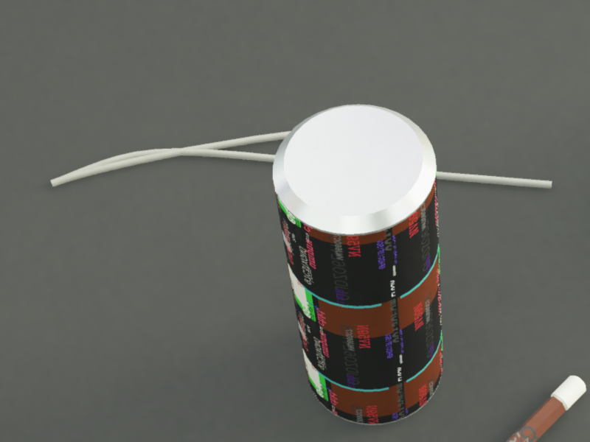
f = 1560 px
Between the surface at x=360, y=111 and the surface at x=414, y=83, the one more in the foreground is the surface at x=360, y=111.
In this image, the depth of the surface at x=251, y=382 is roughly 61 centimeters.
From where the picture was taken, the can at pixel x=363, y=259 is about 50 centimeters away.
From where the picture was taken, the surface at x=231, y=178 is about 67 centimeters away.
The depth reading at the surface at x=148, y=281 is 64 centimeters.
